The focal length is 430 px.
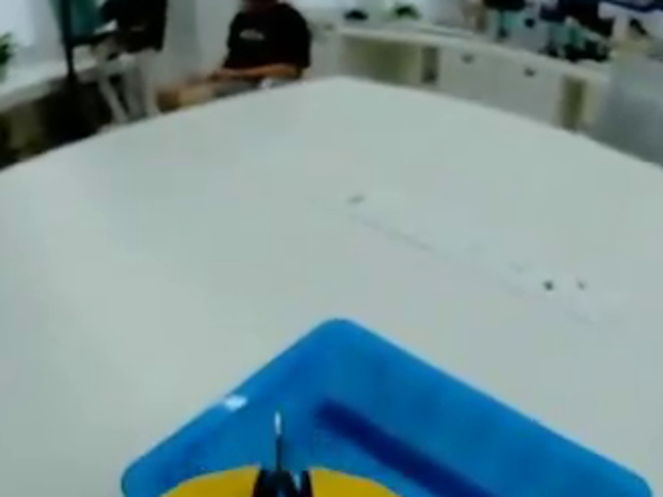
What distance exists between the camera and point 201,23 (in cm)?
356.3

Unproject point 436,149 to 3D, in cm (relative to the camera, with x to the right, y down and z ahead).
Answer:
(14.6, -13.5, 56.7)

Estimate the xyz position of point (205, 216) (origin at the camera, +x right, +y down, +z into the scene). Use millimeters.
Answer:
(-117, -31, 389)

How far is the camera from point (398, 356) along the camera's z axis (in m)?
0.179

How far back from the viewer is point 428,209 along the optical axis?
16.25 inches

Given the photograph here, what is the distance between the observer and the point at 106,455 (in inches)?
6.95

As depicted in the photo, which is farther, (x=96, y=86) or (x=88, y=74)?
(x=96, y=86)

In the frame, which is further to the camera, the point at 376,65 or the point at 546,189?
the point at 376,65

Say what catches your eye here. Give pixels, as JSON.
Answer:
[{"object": "tweezers", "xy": [280, 451]}]

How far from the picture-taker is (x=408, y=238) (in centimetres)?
36.4

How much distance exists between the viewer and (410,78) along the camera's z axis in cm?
337.4

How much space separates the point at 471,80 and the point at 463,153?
1.995 meters

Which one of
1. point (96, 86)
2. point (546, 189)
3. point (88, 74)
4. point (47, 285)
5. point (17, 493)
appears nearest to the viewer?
point (17, 493)

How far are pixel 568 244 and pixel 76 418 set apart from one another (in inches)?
16.53

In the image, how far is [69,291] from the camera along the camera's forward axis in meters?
0.285

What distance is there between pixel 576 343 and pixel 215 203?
339 mm

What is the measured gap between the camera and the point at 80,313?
263 mm

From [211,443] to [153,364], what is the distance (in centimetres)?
10.1
